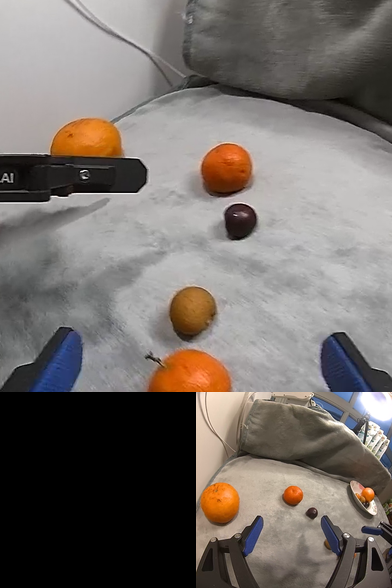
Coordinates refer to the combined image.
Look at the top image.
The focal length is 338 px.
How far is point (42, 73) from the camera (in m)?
0.31
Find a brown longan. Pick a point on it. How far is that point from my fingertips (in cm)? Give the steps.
Where the fingertips would meet: at (201, 336), depth ≈ 12.9 cm
Brown longan: at (193, 310), depth ≈ 16.5 cm
Ahead = object depth - fingertip depth = 16.5 - 12.9 = 3.6 cm
Right of the fingertips ≈ -0.4 cm
Down from the fingertips ≈ -0.3 cm
Total distance = sqrt(ahead^2 + right^2 + down^2) = sqrt(3.6^2 + (-0.4)^2 + (-0.3)^2) = 3.6 cm
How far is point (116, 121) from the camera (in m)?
0.39
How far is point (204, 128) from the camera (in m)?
0.33
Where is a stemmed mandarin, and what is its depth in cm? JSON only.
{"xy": [188, 388], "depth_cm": 12.6}
